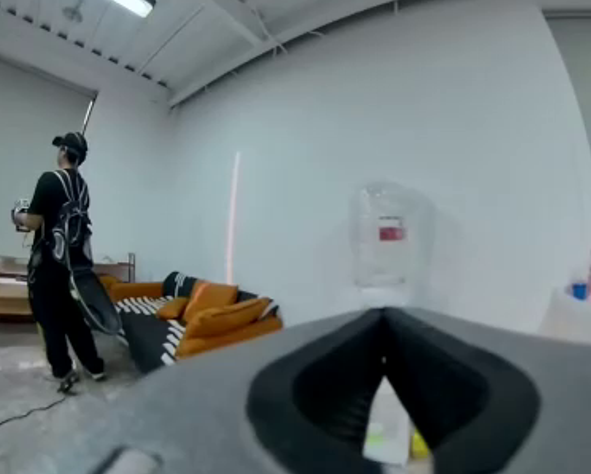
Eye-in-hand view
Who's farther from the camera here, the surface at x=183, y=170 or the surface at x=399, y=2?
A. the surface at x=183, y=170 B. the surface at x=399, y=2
A
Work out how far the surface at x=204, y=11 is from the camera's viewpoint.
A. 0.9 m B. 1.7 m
B
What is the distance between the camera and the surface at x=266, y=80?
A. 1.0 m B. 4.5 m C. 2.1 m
C
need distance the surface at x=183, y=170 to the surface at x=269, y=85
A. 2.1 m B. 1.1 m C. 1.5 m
C
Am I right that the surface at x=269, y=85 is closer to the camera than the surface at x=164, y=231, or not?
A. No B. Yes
B
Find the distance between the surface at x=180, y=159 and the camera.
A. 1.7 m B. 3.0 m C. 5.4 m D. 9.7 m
B
